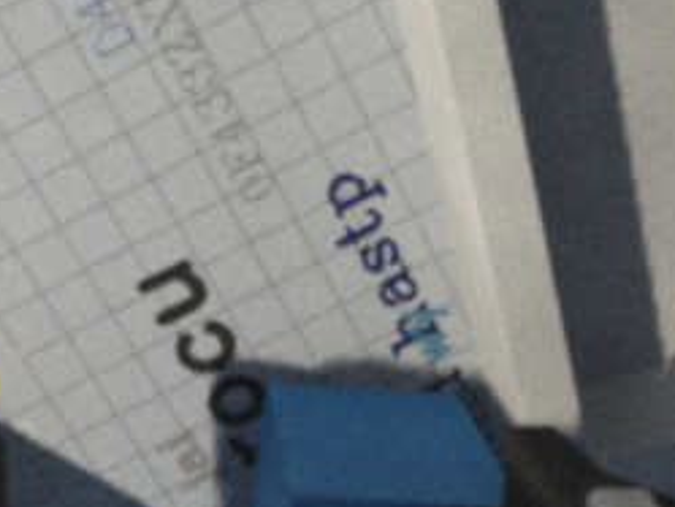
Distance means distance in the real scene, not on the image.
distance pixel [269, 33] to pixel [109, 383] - 0.062 m
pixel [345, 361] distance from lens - 0.160 m
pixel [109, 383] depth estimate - 0.155 m
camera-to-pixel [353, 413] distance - 0.154 m
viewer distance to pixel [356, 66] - 0.143 m
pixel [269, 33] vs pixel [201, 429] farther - pixel [201, 429]
